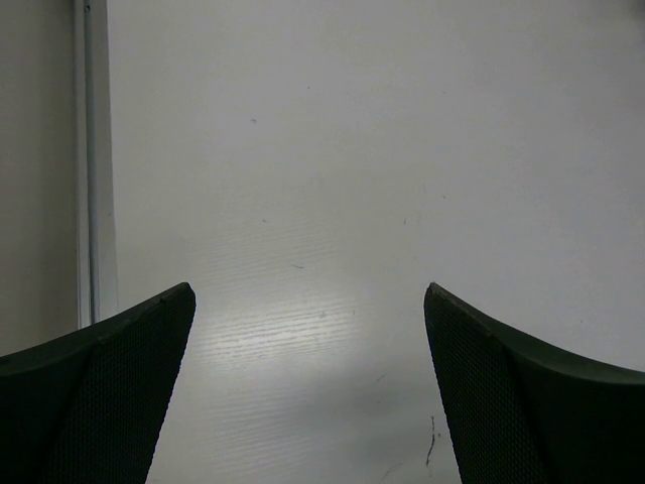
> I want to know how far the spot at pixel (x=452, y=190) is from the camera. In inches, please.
15.9 inches, roughly.
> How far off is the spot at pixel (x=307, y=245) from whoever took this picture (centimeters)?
Maybe 38.6 centimeters.
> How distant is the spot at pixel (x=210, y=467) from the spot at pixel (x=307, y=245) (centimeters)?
Just about 21.0 centimeters.
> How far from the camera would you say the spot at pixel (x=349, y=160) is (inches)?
16.2 inches.
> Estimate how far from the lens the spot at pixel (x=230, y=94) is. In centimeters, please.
Somewhere near 43.3 centimeters.
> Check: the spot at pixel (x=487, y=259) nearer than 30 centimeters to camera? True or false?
false
